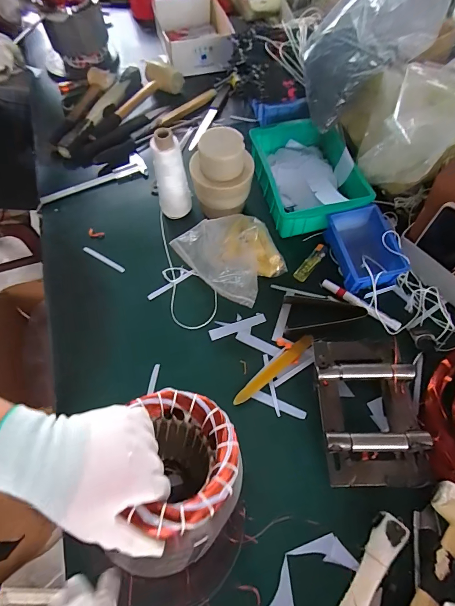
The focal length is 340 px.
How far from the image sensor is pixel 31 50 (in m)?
0.841

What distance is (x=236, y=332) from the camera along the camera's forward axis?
0.568 m

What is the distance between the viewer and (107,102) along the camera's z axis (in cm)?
78.5

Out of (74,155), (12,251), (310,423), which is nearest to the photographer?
(310,423)

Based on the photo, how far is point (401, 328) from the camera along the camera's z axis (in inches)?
21.82

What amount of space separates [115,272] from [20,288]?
539 millimetres

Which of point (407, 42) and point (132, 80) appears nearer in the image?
point (407, 42)

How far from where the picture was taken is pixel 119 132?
76.4 cm

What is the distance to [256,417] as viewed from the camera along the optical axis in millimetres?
504

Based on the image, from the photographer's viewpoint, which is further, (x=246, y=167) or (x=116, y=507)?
(x=246, y=167)

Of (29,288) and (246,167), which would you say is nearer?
(246,167)

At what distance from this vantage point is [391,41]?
573mm

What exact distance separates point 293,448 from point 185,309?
280mm

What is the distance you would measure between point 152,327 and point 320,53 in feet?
1.916

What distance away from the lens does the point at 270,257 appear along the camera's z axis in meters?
0.604

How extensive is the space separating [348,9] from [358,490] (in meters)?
0.745

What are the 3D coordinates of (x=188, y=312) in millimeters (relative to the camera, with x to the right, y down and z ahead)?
(-68, 17, 587)

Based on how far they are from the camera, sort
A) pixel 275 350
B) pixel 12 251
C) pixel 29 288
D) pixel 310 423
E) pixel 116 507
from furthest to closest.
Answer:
pixel 12 251, pixel 29 288, pixel 275 350, pixel 310 423, pixel 116 507

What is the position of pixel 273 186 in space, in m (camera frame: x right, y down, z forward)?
(0.088, -0.220, 0.634)

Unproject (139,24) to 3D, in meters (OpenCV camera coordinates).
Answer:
(-0.244, -0.772, 0.930)

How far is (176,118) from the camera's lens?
2.623ft

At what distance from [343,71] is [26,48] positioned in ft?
2.550

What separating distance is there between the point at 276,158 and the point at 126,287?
1.324 feet
